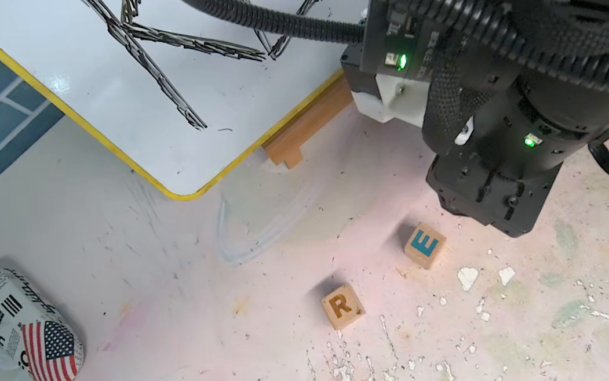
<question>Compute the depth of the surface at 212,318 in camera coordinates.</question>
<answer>About 41.1 centimeters</answer>
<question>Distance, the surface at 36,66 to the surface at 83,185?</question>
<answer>About 22.8 centimeters</answer>
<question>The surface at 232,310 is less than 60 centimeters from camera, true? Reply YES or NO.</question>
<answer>YES</answer>
